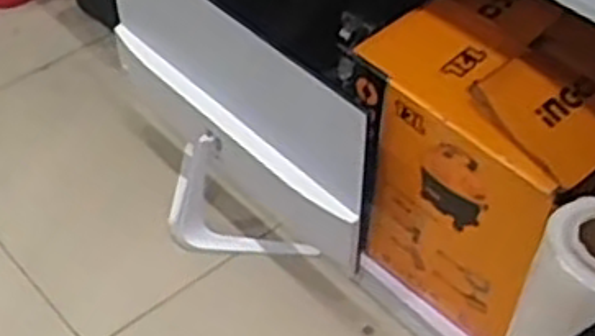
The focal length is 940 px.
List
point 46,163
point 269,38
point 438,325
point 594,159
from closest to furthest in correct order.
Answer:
point 594,159 < point 269,38 < point 438,325 < point 46,163

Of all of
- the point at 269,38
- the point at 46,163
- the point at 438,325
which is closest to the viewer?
the point at 269,38

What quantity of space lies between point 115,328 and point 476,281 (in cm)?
54.2

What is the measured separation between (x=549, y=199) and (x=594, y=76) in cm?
19.9

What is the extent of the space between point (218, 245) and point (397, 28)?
48.7 cm

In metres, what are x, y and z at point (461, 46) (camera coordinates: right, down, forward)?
(0.207, -0.154, 1.208)

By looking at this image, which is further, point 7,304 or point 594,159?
point 7,304

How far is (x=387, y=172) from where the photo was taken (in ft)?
4.33

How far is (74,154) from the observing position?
167.0 centimetres

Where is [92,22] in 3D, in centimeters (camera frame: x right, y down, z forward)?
(-42.8, -30.5, 193.4)

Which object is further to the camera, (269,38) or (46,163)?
(46,163)

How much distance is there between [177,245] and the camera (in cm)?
153.3

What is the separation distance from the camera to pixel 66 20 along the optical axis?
1943 mm

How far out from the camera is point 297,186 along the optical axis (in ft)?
4.42

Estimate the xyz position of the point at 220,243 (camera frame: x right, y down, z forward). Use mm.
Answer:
(-125, 122, 1518)

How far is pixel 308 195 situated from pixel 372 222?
0.474ft

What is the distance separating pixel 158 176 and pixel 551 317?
85.7 centimetres

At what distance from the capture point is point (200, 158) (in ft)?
5.05

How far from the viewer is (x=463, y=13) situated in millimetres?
1240

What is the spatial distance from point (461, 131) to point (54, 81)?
1022mm

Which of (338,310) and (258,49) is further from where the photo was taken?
(338,310)

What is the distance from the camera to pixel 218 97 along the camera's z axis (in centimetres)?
140.6

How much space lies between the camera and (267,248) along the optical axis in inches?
59.71
